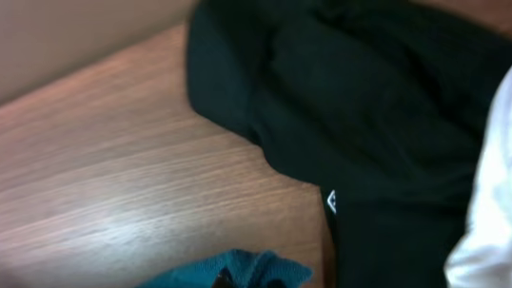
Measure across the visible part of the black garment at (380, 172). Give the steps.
Actual span ≈ 16.4 cm
Endpoints: (221, 125), (469, 199)
Apparent span = sqrt((469 - 221)^2 + (199 - 125)^2) = 259 px
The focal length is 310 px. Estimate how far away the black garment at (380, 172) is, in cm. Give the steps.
Depth = focal length * actual span / apparent span = 310 * 16.4 / 259 = 19.6 cm
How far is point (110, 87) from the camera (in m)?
0.300
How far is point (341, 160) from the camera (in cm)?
18.5
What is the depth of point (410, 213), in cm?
18.3
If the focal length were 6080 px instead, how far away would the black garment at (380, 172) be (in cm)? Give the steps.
Depth = focal length * actual span / apparent span = 6080 * 16.4 / 259 = 385.0 cm
